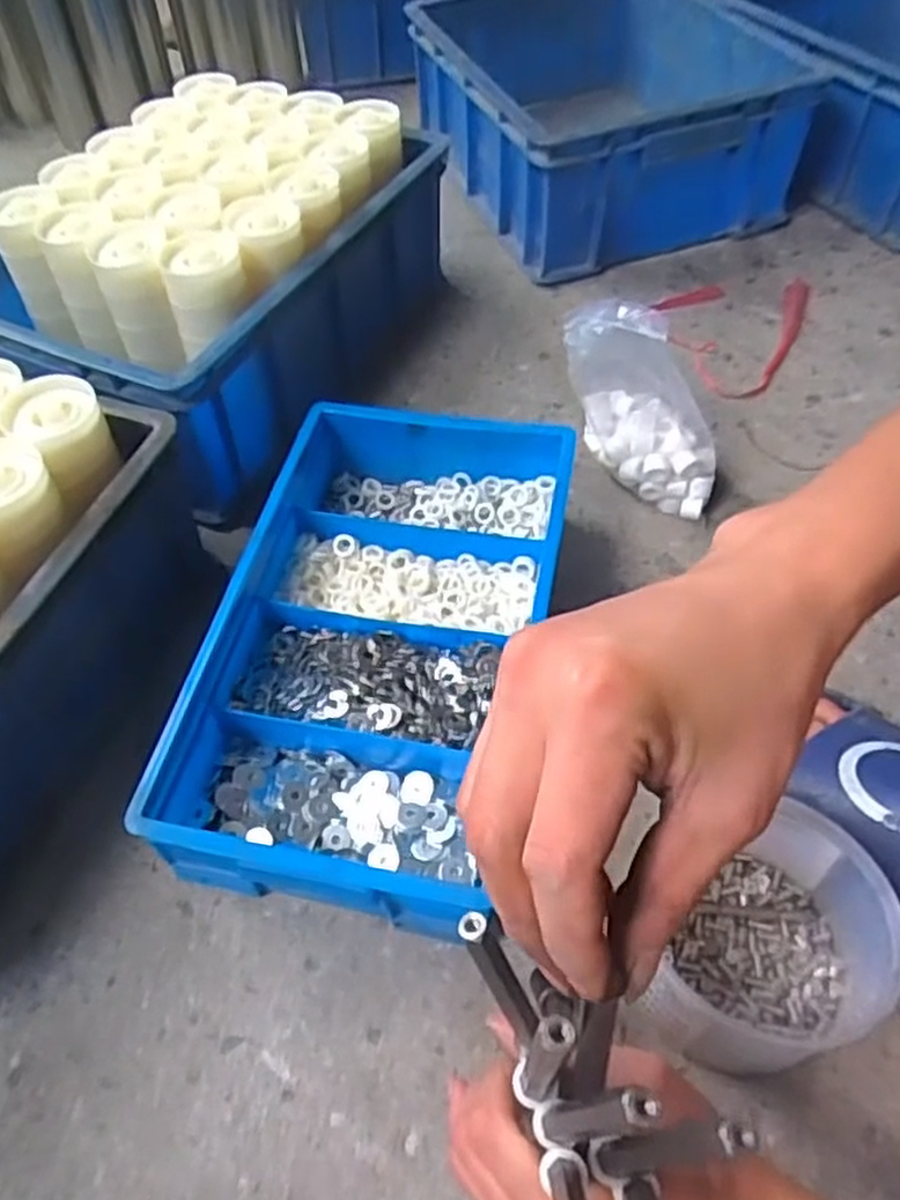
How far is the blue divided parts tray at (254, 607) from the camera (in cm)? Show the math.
Opposite edges: (396, 409), (290, 894)
True span ~ 32.2 cm
Span in pixels = sqrt((396 - 290)**2 + (894 - 409)**2) = 496 px
Focal length ~ 840 px
Distance = focal length * true span / span in pixels = 840 * 32.2 / 496 = 54.5 cm
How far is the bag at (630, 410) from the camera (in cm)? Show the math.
Opposite edges: (596, 302), (684, 519)
True span ~ 17.0 cm
Span in pixels = sqrt((684 - 596)**2 + (519 - 302)**2) = 234 px
Distance = focal length * true span / span in pixels = 840 * 17.0 / 234 = 61.0 cm
